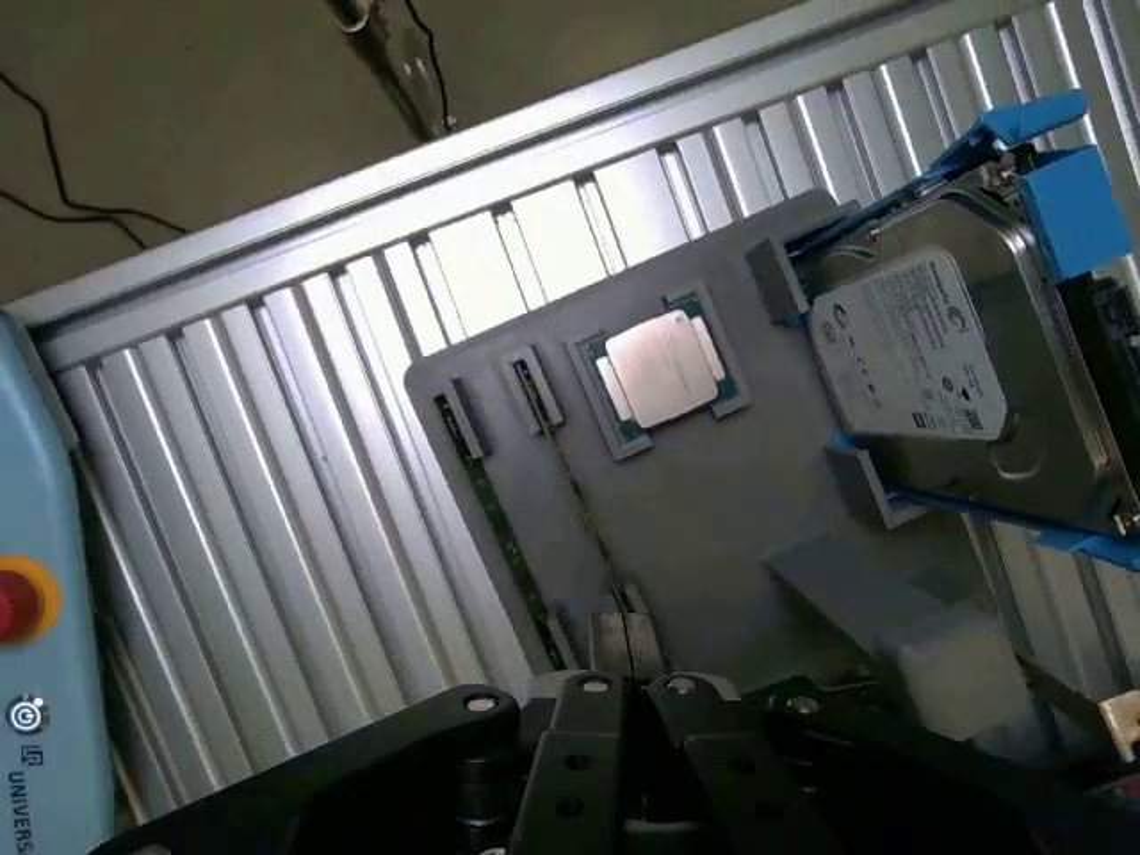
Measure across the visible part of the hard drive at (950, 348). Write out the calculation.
Real size ≈ 9.8 cm
Opposite edges: (897, 211), (1014, 513)
Size in pixels = √((1014 − 897)² + (513 − 211)²) = 324 px
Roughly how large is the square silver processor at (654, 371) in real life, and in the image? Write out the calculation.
Real size ≈ 4.9 cm
Opposite edges: (608, 391), (713, 347)
Size in pixels = √((713 − 608)² + (391 − 347)²) = 114 px
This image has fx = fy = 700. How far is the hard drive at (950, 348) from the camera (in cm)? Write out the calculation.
Depth = focal length × real size ÷ size in pixels = 700 × 9.8 ÷ 324 = 21.2 cm
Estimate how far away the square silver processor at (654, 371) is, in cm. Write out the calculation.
Depth = focal length × real size ÷ size in pixels = 700 × 4.9 ÷ 114 = 30.1 cm
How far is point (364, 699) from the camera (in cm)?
32.7
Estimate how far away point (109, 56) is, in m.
1.131
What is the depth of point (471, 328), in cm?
31.7
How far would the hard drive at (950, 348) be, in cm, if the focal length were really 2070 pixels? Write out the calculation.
Depth = focal length × real size ÷ size in pixels = 2070 × 9.8 ÷ 324 = 62.6 cm
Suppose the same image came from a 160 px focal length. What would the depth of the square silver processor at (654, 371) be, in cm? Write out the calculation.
Depth = focal length × real size ÷ size in pixels = 160 × 4.9 ÷ 114 = 6.9 cm
